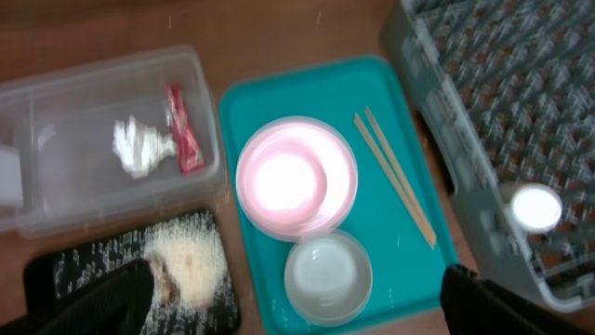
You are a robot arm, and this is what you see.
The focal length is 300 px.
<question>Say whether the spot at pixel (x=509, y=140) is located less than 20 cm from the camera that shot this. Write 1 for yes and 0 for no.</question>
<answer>0</answer>
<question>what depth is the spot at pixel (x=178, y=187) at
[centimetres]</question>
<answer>It's about 41.8 cm away.</answer>
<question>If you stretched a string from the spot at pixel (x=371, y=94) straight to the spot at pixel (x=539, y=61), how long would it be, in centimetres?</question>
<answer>Roughly 30.0 cm.</answer>
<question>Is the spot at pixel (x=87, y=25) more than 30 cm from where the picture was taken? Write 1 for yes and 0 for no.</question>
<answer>1</answer>
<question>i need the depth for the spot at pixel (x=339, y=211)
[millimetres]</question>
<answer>Somewhere near 455 mm.</answer>
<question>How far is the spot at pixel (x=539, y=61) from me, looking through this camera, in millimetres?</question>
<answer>Looks like 519 mm.</answer>
